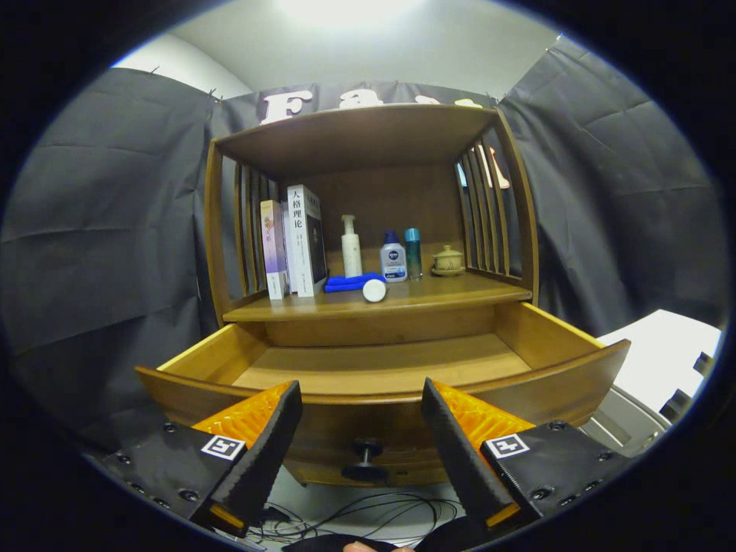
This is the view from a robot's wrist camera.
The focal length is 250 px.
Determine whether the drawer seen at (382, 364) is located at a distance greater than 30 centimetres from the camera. Yes.
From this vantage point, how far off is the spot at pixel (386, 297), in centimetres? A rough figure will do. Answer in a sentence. The z-distance from the camera to the spot at pixel (386, 297) is 46 centimetres.
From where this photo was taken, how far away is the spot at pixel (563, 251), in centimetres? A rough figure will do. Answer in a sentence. Relative to the camera, the spot at pixel (563, 251) sits at a depth of 85 centimetres.
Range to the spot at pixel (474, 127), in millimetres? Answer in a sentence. From the viewpoint of this photo, the spot at pixel (474, 127) is 408 millimetres away.
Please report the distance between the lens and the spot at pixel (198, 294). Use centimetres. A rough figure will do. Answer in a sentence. The camera is separated from the spot at pixel (198, 294) by 84 centimetres.
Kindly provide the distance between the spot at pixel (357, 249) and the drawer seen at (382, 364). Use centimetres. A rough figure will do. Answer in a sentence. The 3D distance between the spot at pixel (357, 249) and the drawer seen at (382, 364) comes to 33 centimetres.
